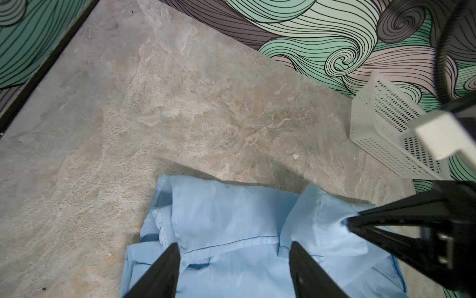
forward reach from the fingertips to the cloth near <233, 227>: 0.158 m
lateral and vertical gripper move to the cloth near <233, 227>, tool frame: 0.001 m to the right, 0.168 m down
